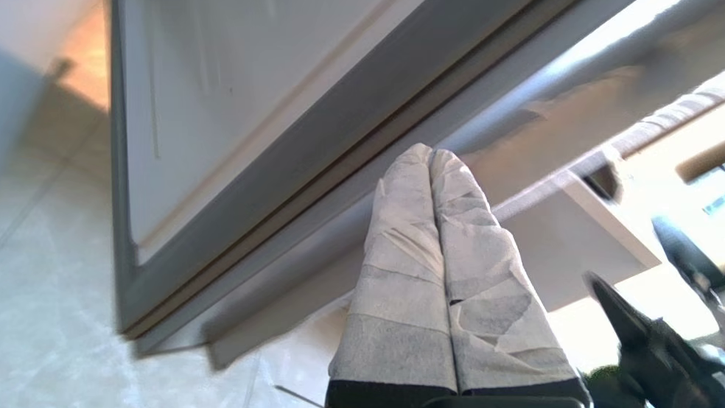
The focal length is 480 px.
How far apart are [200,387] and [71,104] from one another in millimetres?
805

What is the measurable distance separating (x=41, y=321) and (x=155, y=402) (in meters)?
0.279

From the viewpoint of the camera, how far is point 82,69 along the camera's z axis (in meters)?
1.358

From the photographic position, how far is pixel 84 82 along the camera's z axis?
135.4 centimetres

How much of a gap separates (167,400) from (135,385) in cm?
7.3

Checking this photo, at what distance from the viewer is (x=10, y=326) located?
95.0 centimetres

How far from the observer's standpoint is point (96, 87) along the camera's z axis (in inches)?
53.80

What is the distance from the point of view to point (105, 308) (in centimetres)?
107.8

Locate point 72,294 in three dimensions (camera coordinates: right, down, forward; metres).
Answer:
(-0.614, 0.193, 1.050)

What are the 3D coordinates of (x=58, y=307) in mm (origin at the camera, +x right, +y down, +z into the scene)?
(-625, 213, 1020)

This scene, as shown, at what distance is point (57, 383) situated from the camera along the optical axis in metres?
0.947

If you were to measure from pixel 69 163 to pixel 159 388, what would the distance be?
0.588 meters

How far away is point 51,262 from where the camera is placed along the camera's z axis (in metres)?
1.057

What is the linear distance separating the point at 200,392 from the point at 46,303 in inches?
14.66

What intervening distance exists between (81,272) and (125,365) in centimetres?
23.0

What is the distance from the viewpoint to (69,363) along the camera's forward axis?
977 millimetres

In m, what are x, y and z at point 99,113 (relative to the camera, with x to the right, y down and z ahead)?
(-0.710, -0.245, 1.322)

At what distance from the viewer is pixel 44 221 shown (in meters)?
1.091
